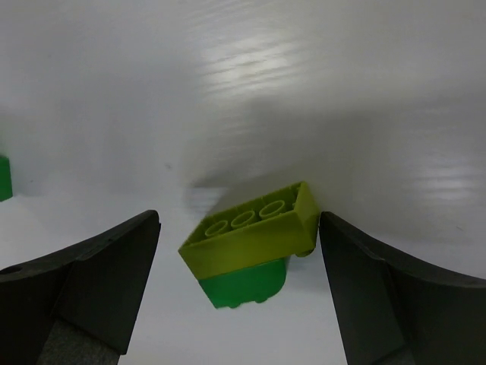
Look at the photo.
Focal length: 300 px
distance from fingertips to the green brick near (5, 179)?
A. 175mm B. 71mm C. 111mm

A

